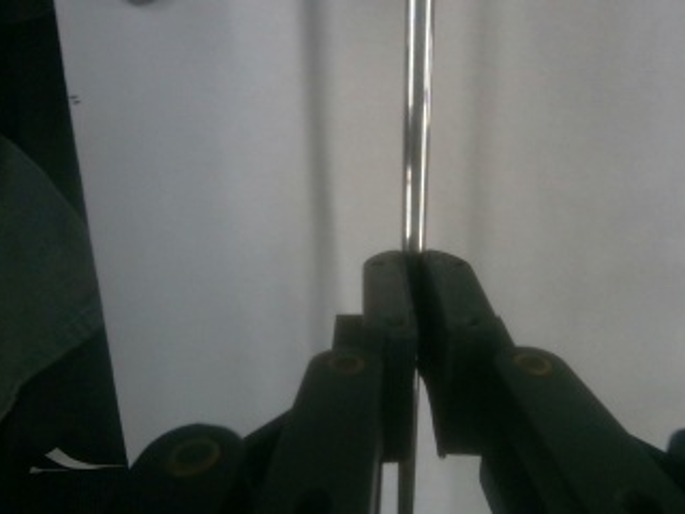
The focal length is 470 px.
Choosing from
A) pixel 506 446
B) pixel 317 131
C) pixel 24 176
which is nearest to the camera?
pixel 506 446

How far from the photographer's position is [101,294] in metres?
0.16

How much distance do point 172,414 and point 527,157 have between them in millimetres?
156

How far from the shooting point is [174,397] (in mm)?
166

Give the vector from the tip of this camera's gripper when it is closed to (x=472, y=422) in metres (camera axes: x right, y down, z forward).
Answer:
(0.005, 0.021, -0.036)

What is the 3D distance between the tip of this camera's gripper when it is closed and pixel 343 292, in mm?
56

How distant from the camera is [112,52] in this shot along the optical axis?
15.3cm

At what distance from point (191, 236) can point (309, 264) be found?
0.133 feet

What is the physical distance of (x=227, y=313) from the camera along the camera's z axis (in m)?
0.16

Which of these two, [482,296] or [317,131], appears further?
[317,131]

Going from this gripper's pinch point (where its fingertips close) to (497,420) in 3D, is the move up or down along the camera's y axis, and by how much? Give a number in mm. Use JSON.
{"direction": "down", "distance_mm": 18}

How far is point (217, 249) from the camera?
6.35 inches

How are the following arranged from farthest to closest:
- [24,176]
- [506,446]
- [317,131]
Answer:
[24,176] > [317,131] > [506,446]

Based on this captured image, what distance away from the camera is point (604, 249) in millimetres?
169

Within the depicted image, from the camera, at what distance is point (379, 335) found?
0.08m

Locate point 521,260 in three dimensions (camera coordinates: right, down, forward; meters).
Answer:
(0.066, 0.001, 0.168)

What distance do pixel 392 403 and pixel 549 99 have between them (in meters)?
0.14

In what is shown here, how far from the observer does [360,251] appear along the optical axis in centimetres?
16.4

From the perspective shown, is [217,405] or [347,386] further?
[217,405]

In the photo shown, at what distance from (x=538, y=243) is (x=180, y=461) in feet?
0.48

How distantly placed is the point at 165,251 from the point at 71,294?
67 mm

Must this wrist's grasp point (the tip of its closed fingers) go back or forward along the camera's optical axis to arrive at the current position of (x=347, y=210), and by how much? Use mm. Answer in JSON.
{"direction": "forward", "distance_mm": 51}

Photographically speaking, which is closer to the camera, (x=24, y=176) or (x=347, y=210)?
(x=347, y=210)

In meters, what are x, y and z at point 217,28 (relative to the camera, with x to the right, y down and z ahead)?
(-0.041, -0.074, 0.154)

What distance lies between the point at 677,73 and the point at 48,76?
24.2 cm

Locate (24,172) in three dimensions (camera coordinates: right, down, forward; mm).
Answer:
(-128, -34, 195)

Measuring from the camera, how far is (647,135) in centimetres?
16.6
